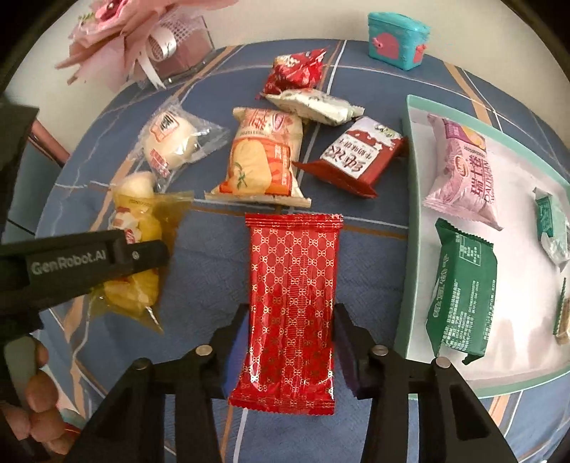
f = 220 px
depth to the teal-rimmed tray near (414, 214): 11.6 centimetres
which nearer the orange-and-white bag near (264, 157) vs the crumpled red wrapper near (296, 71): the orange-and-white bag
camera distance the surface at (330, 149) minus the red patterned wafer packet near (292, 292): 2.1 centimetres
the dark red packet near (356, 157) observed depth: 13.1 centimetres
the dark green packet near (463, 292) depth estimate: 9.0 centimetres
